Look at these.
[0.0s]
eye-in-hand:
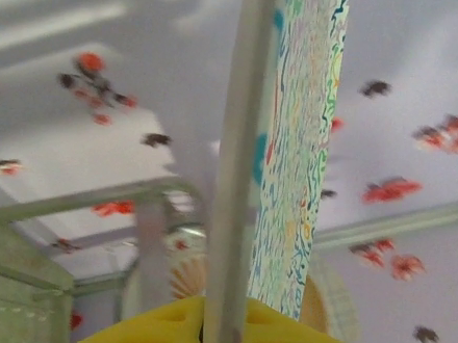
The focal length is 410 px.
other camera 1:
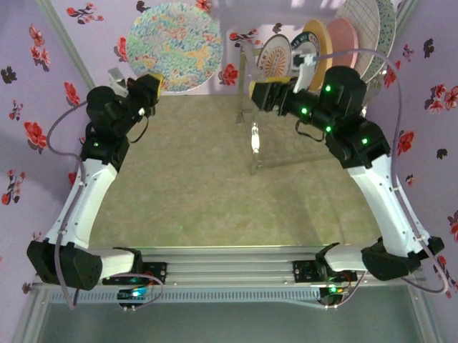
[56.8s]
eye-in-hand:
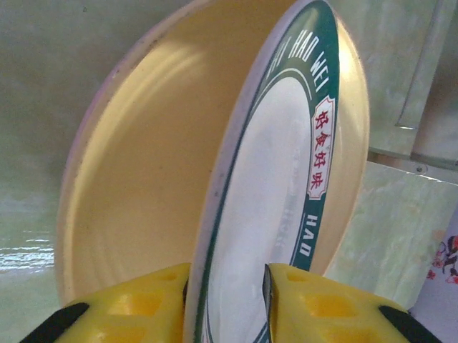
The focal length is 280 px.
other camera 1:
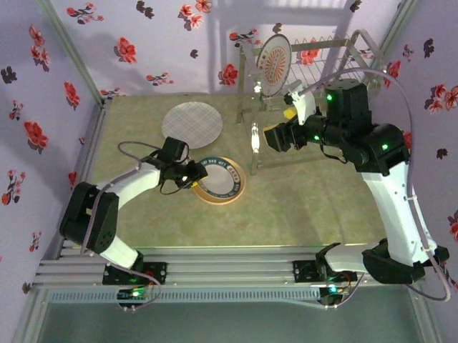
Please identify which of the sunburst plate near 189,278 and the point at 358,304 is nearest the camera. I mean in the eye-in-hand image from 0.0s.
the sunburst plate near 189,278
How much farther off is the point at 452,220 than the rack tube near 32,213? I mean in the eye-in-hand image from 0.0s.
20.0in
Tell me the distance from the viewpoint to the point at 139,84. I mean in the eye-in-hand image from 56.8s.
4.8in
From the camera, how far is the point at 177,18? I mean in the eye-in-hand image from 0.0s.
18.0in
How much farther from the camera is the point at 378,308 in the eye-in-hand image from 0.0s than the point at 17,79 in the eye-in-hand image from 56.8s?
29.7in
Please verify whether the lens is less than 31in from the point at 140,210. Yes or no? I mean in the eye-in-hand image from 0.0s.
yes
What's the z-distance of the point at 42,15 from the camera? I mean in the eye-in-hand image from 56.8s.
3.8in
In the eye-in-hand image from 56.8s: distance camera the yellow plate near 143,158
5.2in
